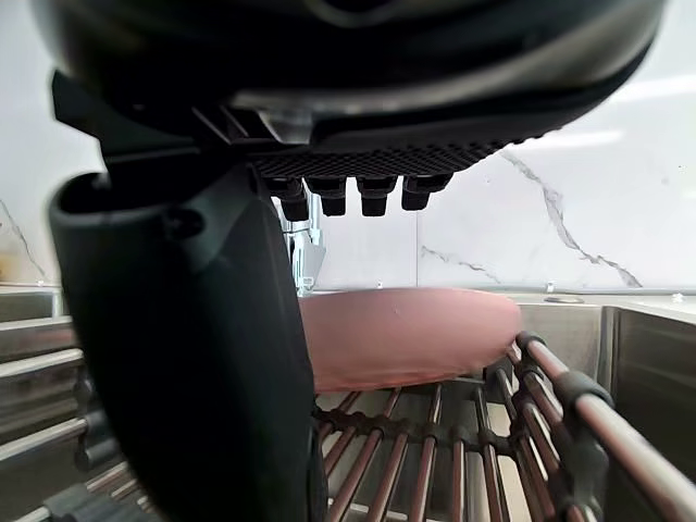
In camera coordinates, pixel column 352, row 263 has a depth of 0.48 metres.
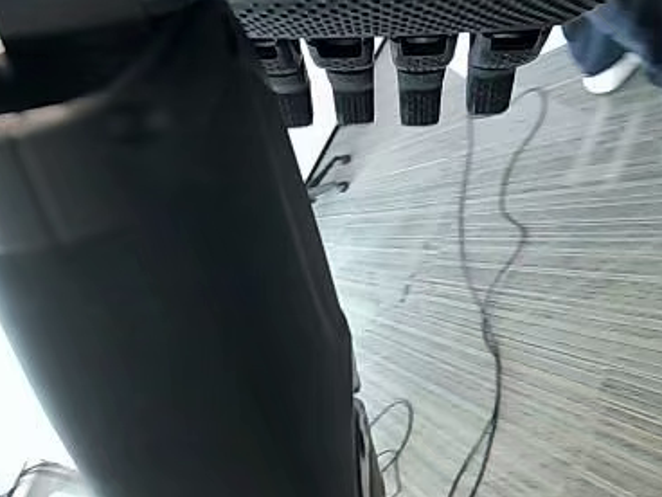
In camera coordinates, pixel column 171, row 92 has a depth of 0.05 metres.
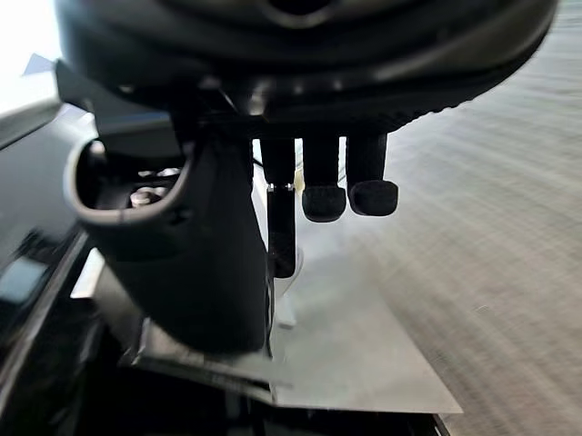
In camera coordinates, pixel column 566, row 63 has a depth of 0.66 metres.
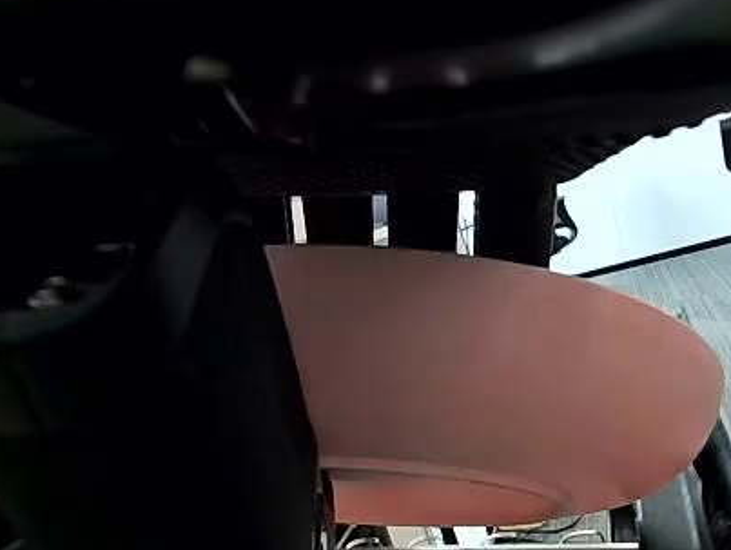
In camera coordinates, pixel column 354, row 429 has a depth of 0.08 metres.
